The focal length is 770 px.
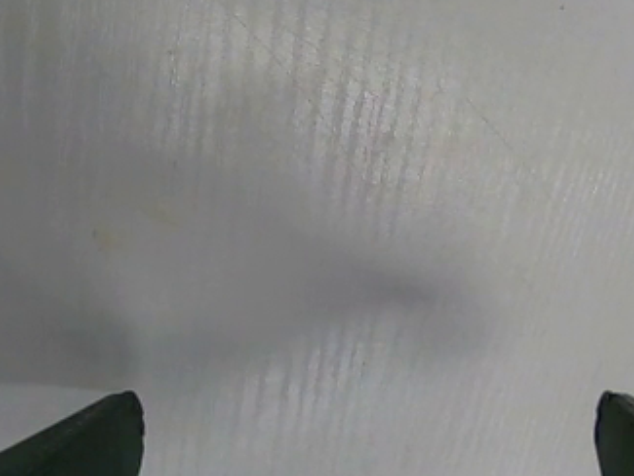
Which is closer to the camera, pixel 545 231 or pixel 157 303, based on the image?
pixel 157 303

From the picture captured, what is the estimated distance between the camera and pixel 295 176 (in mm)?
155

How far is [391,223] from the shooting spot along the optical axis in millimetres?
163

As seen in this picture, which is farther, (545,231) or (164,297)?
(545,231)

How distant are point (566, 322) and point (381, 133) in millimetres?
69

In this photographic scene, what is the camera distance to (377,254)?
0.539ft

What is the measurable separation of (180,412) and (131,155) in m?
0.054

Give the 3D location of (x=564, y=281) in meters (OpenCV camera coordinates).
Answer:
(0.059, 0.011, 0.180)

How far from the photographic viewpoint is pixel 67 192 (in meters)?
0.143

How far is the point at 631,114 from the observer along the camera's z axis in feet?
0.569

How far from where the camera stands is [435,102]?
6.29 inches

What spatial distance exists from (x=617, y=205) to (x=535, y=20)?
49mm

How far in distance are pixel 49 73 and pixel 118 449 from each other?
0.066 m

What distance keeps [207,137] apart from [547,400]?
106 millimetres

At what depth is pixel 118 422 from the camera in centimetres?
13.4

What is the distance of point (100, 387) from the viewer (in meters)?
0.154

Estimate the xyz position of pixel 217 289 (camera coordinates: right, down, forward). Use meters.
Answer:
(-0.021, 0.011, 0.156)

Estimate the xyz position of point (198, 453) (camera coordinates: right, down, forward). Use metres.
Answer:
(-0.026, 0.047, 0.164)

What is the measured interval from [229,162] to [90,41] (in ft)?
0.104

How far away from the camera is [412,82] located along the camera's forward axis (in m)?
0.157
